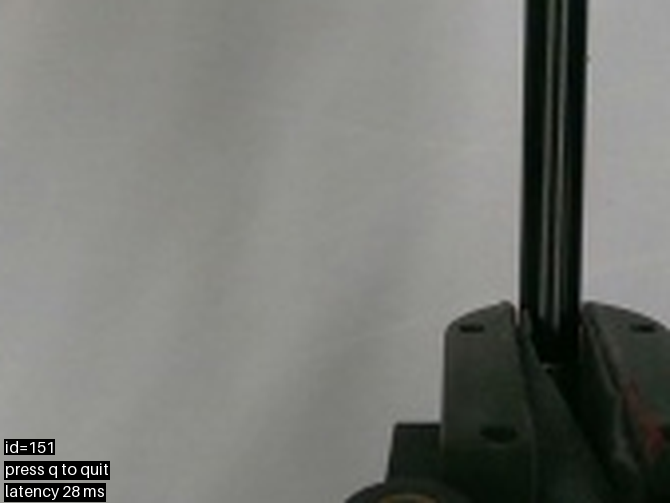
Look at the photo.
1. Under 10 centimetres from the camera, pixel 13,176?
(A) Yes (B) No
(B) No
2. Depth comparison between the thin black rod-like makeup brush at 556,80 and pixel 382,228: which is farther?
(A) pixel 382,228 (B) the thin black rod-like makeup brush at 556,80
(A) pixel 382,228
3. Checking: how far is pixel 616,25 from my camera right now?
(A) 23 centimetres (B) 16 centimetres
(B) 16 centimetres
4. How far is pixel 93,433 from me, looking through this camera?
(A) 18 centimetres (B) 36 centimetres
(A) 18 centimetres
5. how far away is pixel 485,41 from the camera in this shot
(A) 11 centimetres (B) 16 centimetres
(B) 16 centimetres
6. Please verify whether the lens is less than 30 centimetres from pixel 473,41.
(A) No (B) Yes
(B) Yes
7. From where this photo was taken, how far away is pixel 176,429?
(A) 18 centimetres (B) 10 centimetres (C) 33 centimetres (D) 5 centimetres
(A) 18 centimetres
